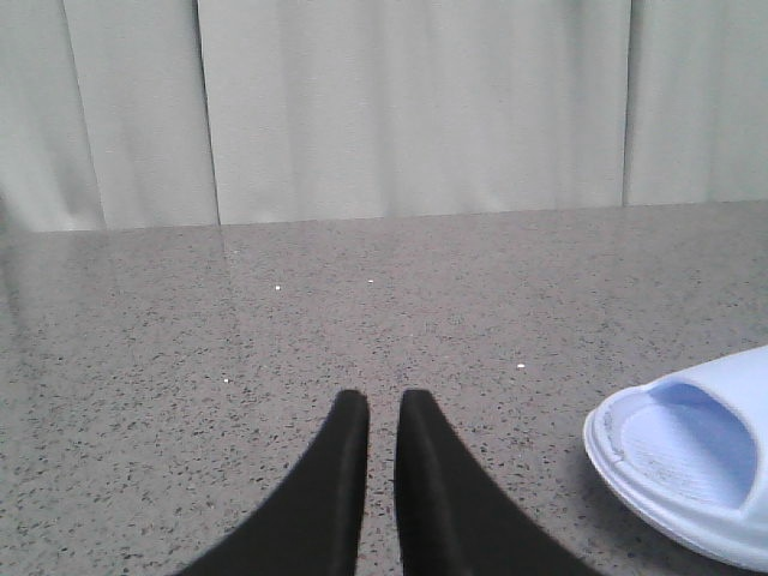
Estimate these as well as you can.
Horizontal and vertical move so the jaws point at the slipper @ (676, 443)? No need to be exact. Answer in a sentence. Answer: Move 120 mm to the right and 81 mm down.
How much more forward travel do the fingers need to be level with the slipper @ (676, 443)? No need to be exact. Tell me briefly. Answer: Estimated 102 mm.
